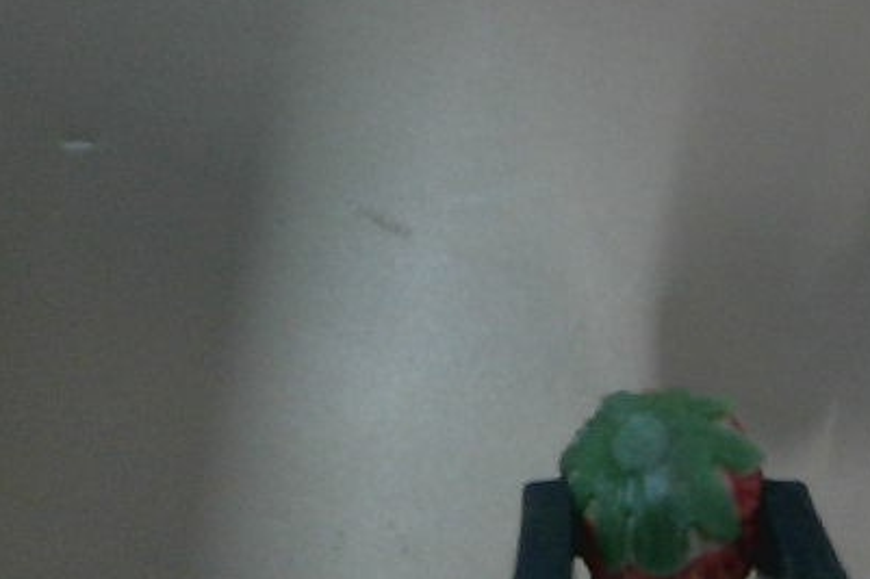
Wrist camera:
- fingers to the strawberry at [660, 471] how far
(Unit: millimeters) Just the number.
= 28
